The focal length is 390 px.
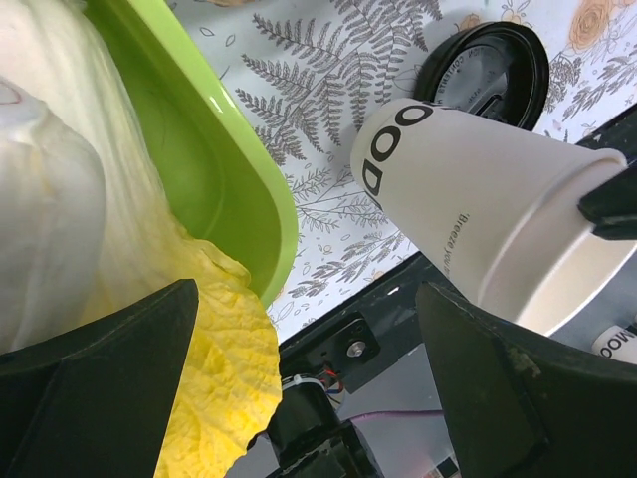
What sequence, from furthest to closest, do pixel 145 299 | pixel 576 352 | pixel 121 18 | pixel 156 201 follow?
pixel 156 201 > pixel 121 18 > pixel 145 299 > pixel 576 352

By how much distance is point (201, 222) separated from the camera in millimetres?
234

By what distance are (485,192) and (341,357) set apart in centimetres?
26.4

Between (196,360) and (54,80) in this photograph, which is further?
(196,360)

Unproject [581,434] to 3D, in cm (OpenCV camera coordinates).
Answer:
(4.2, 3.0, 6.0)

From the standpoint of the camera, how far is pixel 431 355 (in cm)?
13.4

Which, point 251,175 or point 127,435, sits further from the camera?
point 251,175

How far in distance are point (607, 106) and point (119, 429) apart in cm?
44.0

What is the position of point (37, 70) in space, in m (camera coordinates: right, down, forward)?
(-0.082, -0.052, 0.116)

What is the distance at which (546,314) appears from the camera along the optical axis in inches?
6.72

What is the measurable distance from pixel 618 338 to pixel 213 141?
75.9cm

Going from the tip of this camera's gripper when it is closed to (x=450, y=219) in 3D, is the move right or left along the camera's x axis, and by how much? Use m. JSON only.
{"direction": "right", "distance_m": 0.060}

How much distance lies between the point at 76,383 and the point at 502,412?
8.8 centimetres

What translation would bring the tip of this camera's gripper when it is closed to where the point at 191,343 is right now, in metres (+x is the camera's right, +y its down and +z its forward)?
(-0.048, 0.023, 0.011)

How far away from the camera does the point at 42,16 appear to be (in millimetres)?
117

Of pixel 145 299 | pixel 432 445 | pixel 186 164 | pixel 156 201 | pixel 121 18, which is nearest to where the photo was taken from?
pixel 145 299

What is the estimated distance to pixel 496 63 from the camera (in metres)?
0.255

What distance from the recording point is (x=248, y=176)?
171mm

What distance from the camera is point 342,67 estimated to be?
231mm

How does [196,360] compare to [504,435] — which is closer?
[504,435]

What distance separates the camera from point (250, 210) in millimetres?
197

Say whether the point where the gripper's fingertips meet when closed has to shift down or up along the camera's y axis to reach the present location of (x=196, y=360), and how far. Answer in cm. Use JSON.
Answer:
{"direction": "down", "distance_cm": 3.1}

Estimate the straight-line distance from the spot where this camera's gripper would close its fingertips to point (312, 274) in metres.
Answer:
0.160

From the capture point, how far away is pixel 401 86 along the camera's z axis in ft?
0.832

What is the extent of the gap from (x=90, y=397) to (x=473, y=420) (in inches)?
3.54

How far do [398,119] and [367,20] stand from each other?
63mm

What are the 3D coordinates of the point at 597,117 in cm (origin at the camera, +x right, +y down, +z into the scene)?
(26.2, -11.5, 35.2)
